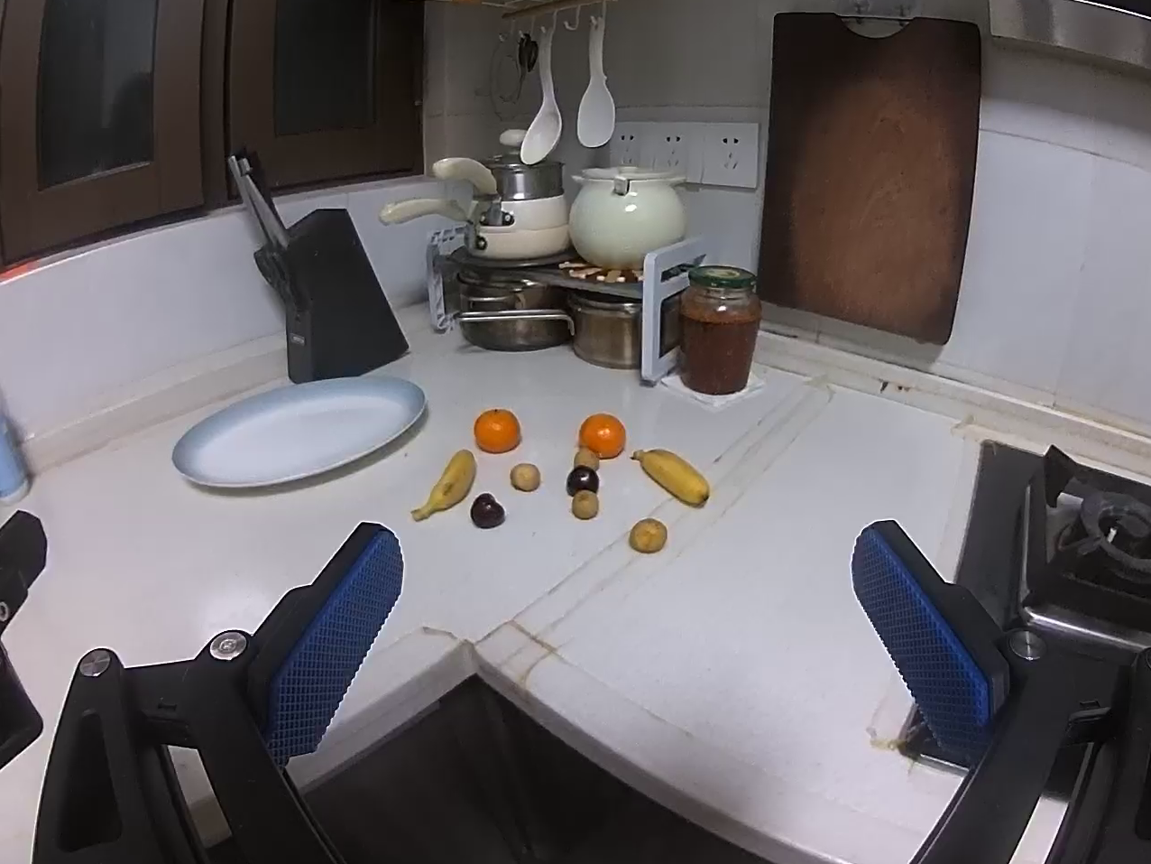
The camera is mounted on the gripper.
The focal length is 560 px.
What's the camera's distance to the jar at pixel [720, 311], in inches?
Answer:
About 25.1 in from the camera.
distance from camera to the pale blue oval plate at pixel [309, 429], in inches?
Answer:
Roughly 22.1 in from the viewpoint.
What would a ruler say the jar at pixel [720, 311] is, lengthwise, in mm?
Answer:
I'd guess 153 mm.
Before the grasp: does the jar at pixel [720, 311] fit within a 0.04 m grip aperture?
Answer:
No.
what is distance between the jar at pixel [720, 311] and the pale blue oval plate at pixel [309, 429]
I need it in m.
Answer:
Around 0.496 m.
